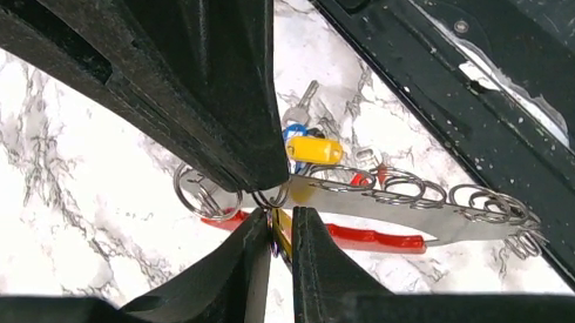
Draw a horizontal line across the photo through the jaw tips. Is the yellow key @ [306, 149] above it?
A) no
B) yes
B)
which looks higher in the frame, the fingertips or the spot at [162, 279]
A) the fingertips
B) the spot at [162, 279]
A)
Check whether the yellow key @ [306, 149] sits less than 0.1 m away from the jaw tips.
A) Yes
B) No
B)
